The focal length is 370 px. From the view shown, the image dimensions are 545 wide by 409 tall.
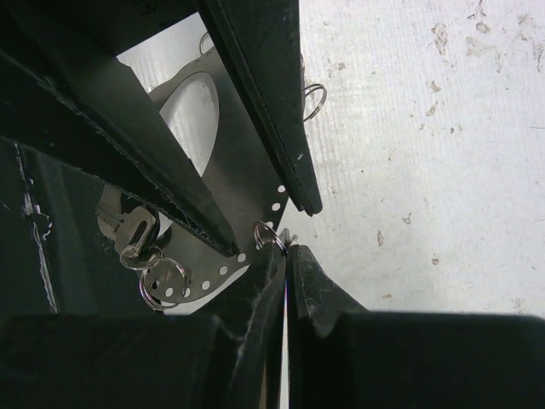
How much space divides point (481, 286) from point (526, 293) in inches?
1.45

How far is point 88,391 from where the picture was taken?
31 millimetres

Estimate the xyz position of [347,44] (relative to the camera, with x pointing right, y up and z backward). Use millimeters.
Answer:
(51, 109, -250)

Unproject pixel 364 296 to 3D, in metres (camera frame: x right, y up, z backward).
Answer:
(0.065, -0.065, -0.259)

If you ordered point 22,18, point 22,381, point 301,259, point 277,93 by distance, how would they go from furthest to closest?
point 301,259
point 277,93
point 22,18
point 22,381

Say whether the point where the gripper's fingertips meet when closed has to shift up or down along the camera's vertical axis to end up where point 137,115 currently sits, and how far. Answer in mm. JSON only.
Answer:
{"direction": "up", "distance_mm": 41}

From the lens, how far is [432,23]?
25.1cm

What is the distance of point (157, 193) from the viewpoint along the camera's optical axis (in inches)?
3.89

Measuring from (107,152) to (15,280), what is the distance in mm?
217

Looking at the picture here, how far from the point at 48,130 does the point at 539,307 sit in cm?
32.3

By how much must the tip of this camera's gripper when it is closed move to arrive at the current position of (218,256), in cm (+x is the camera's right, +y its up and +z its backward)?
(-2.8, -0.4, -1.1)

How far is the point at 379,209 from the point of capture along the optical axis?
25.6 cm

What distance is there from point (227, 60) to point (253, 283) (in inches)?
2.18

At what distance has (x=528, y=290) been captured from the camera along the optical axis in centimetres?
26.3

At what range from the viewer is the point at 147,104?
0.374 ft

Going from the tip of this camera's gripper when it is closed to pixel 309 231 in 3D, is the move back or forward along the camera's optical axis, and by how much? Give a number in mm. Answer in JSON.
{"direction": "forward", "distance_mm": 105}

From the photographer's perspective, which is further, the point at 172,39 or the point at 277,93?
the point at 172,39

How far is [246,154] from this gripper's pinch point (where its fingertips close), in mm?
46

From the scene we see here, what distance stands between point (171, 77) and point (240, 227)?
0.441 feet

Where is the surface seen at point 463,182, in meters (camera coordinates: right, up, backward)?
(0.137, 0.016, -0.257)

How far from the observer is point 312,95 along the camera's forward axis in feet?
0.823

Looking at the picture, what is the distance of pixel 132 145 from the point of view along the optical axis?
87 mm

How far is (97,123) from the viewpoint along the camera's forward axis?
79 millimetres

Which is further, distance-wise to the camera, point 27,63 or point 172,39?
point 172,39

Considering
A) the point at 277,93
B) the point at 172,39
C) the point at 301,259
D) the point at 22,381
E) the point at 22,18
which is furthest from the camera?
the point at 172,39
